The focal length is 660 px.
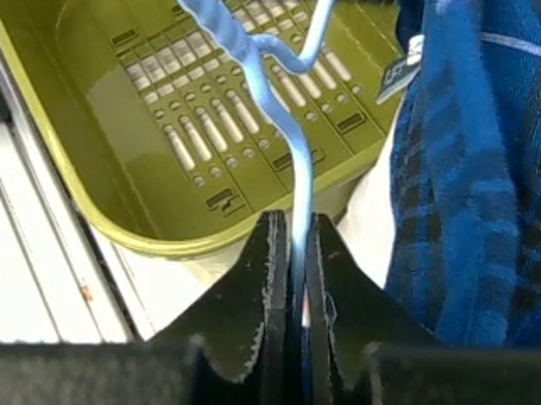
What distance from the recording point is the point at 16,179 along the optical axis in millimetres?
606

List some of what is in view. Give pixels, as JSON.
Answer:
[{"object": "light-blue hanger", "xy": [215, 24]}]

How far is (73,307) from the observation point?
55.5 centimetres

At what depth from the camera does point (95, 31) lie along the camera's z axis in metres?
0.63

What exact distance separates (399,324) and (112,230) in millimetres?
321

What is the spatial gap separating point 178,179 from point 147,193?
27mm

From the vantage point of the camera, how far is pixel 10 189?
60.1cm

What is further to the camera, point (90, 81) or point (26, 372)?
point (90, 81)

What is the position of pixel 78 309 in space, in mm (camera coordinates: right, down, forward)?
(-154, 86, 553)

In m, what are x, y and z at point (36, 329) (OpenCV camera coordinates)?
(-0.187, 0.101, 0.552)

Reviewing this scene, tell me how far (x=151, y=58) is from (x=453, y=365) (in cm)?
61.2

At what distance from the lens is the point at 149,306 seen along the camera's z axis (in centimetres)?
54.8

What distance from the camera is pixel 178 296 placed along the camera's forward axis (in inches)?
21.62

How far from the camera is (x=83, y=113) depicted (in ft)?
1.84

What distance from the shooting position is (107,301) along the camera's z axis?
55.4 cm

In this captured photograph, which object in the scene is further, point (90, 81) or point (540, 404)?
point (90, 81)

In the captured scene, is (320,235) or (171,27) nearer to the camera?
(320,235)

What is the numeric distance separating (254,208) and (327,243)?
0.42 metres
